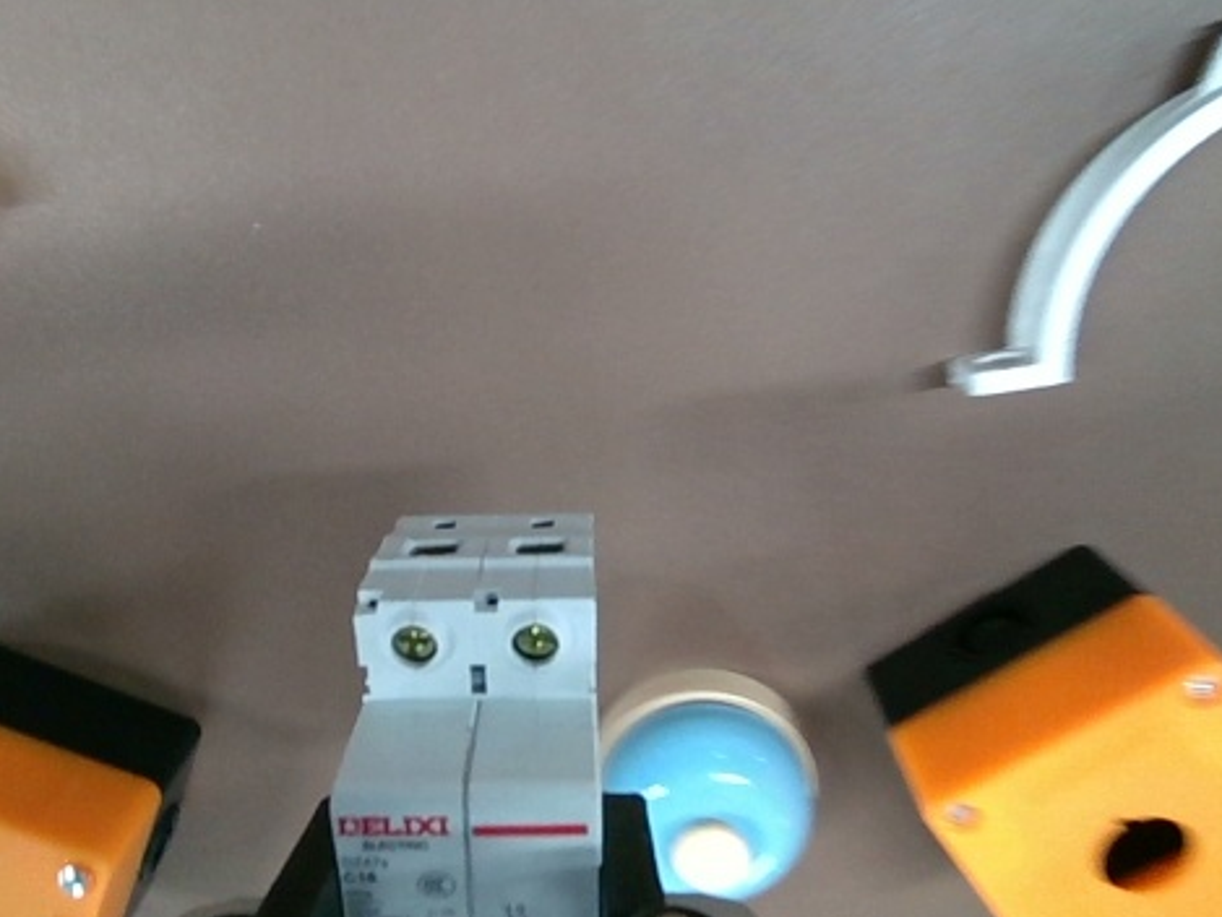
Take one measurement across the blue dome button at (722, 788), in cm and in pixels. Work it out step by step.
Actual span ≈ 6.2 cm
Edges: (656, 678), (778, 881)
Span in pixels = √((778 − 656)² + (881 − 678)²) = 237 px
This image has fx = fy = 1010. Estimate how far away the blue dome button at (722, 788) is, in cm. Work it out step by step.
Distance from the camera = focal length × actual span ÷ span in pixels = 1010 × 6.2 ÷ 237 = 26.4 cm
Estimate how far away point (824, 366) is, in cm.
25.8
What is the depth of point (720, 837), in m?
0.260
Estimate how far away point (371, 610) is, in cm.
15.0
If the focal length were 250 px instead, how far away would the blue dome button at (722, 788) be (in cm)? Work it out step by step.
Distance from the camera = focal length × actual span ÷ span in pixels = 250 × 6.2 ÷ 237 = 6.5 cm
